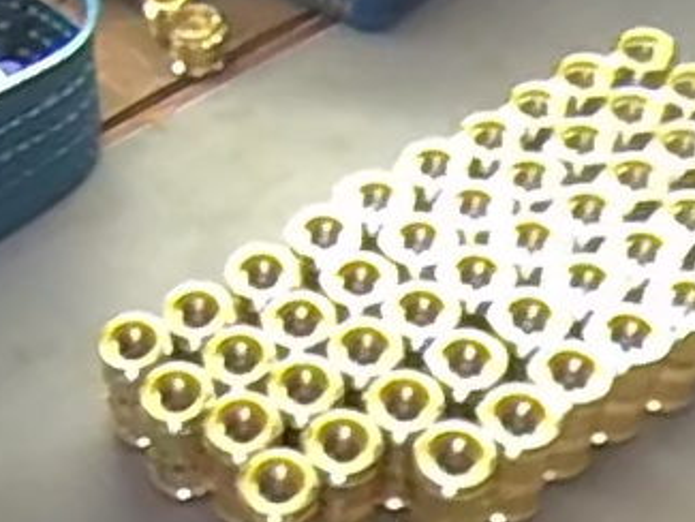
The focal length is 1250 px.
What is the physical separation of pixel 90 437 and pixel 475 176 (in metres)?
0.22

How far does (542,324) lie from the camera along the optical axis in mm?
546

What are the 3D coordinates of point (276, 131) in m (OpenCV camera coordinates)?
(-0.040, -0.072, 0.701)

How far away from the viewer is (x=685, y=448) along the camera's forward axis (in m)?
0.57

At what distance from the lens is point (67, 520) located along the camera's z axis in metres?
0.53

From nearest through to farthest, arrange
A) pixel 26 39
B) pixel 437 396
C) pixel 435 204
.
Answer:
1. pixel 437 396
2. pixel 435 204
3. pixel 26 39

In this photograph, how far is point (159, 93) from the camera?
0.72 metres

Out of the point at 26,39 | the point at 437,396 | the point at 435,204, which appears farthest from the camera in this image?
the point at 26,39

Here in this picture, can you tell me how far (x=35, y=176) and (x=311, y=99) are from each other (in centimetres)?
16.7

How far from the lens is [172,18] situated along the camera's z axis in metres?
0.73

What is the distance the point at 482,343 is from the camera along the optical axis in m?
0.54

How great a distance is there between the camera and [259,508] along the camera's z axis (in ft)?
1.60

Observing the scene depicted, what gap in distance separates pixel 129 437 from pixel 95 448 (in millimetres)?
17

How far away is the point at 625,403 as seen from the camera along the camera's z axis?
555 mm

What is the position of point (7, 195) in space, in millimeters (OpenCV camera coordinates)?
(-175, -34, 630)

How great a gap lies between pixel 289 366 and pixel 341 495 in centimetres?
5.9

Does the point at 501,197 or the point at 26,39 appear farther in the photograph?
the point at 26,39

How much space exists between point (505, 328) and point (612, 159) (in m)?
0.11

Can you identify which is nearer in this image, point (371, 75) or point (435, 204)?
point (435, 204)

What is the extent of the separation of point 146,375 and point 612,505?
20.9 centimetres

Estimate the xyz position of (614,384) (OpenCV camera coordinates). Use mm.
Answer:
(109, 51, 532)

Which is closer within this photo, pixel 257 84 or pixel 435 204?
pixel 435 204

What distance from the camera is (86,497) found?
0.54 meters
